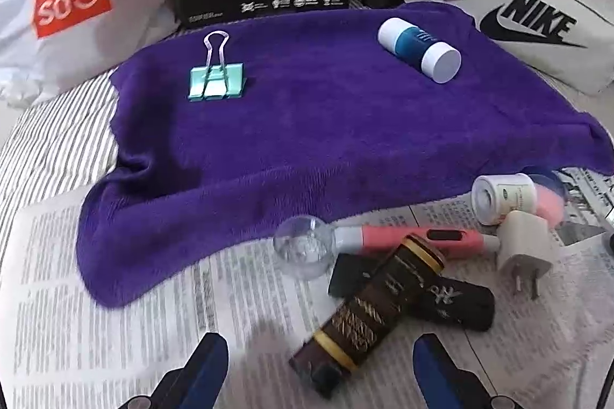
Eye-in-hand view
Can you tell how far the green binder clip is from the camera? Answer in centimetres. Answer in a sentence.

That's 21.7 cm.

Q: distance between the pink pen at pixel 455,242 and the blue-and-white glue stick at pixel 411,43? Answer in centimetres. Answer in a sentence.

They're about 18.8 cm apart.

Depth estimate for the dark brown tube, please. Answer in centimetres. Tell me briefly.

Roughly 12.7 cm.

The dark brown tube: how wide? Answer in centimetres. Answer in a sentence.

I'd estimate 2.1 cm.

